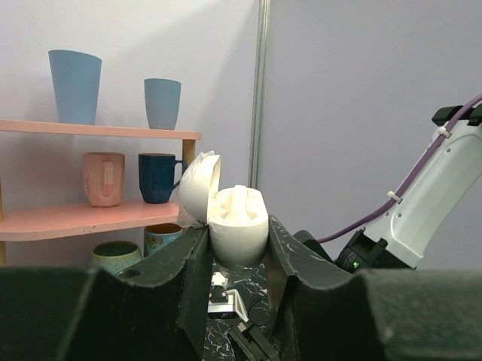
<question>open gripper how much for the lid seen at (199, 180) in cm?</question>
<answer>1.7 cm</answer>
